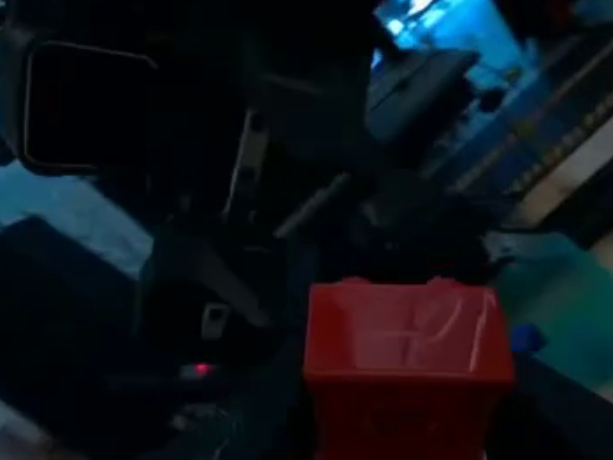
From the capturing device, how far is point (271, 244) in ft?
0.698

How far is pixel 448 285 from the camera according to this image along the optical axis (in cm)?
9.5

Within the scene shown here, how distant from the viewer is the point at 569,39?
11.552ft

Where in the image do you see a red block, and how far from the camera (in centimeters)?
[408, 371], 8.2 centimeters

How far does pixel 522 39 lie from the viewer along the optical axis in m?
3.665

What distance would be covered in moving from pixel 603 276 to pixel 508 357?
37.4cm

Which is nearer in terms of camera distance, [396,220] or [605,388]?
[605,388]

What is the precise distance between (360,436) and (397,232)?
454 millimetres

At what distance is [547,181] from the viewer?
700 mm

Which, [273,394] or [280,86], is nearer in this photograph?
[273,394]

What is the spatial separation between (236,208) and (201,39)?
0.064 metres

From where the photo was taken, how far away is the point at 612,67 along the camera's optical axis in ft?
9.166

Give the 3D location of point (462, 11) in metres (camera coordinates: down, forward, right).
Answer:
(-1.396, 3.653, 1.006)

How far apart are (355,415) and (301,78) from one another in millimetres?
118

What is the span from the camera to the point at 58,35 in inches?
7.68

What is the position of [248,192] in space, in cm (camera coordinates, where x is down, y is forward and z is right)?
(-1.4, 21.9, -2.1)

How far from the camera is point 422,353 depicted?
84 millimetres

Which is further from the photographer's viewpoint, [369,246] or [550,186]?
[550,186]
